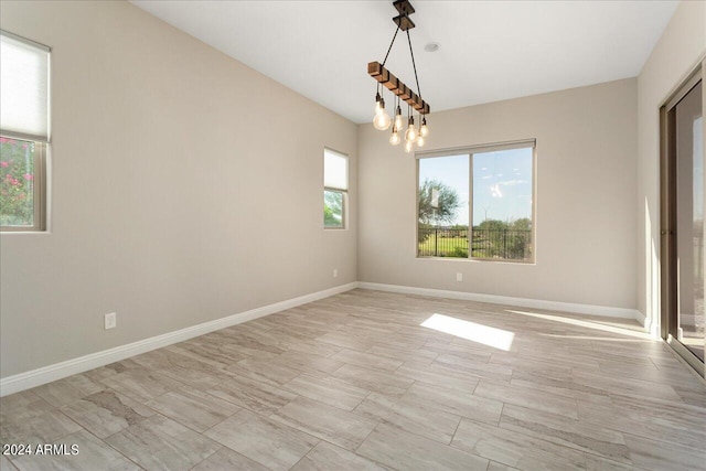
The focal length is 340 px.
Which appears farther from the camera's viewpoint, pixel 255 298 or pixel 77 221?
pixel 255 298

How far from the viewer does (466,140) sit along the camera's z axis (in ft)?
16.6

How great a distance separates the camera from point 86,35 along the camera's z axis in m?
2.52

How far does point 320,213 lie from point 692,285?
13.4 feet

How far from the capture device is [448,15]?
287cm

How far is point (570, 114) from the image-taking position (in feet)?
14.2

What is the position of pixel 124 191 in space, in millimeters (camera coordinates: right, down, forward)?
(-1862, -359, 2758)

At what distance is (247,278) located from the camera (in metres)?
3.90

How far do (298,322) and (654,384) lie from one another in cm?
307

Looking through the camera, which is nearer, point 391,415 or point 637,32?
point 391,415

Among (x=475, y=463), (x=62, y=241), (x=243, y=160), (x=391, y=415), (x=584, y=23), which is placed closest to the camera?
(x=475, y=463)

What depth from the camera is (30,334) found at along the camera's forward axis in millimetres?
2254

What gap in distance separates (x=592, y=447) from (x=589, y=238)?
334cm

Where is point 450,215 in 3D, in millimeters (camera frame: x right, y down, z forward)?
(1539, -313, 5344)

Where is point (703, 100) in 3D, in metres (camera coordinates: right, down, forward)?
(2.44, -0.94, 2.36)

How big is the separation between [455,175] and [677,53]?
2.79 m

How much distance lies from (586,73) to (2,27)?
206 inches

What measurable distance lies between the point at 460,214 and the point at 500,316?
1.73 meters

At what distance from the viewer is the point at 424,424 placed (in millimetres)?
1845

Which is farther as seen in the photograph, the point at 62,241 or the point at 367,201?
the point at 367,201

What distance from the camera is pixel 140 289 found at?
2.87 m

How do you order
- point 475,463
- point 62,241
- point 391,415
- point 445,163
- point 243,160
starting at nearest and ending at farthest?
point 475,463
point 391,415
point 62,241
point 243,160
point 445,163

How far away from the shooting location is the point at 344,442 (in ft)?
5.53
